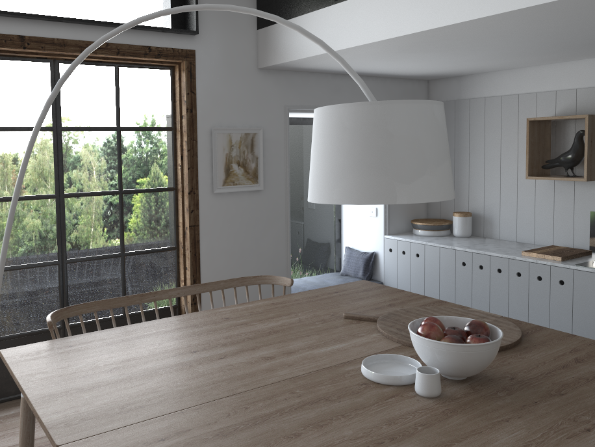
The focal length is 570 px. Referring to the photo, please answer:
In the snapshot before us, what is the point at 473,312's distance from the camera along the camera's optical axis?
2.79 meters

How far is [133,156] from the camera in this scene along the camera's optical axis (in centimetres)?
389

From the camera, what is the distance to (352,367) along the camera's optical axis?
7.11 feet

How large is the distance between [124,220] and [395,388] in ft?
8.21

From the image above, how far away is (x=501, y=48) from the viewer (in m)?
3.66

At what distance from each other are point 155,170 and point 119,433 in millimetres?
2579

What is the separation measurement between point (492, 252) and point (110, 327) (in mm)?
2822

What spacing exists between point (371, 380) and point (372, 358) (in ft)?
0.51

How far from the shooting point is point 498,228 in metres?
4.97

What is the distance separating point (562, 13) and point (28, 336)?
3.50 m

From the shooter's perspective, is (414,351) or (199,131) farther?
(199,131)

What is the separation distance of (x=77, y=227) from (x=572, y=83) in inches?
146

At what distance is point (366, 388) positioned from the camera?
1.98 metres

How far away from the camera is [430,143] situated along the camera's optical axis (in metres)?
1.65

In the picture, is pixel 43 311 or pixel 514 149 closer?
pixel 43 311

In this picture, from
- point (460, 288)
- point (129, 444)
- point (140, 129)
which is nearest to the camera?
point (129, 444)

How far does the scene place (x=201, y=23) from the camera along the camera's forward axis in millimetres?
3931

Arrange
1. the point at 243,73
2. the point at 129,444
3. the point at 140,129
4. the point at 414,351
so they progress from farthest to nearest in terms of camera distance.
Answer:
the point at 243,73
the point at 140,129
the point at 414,351
the point at 129,444

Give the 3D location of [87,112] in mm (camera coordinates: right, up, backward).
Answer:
(-1386, 726, -3660)

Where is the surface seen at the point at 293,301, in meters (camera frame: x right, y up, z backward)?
(-0.02, -0.41, -3.06)

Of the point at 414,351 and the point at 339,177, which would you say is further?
the point at 414,351

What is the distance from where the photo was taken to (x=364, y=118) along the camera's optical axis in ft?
5.30

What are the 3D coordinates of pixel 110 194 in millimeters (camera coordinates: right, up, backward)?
(-1270, 196, -3809)
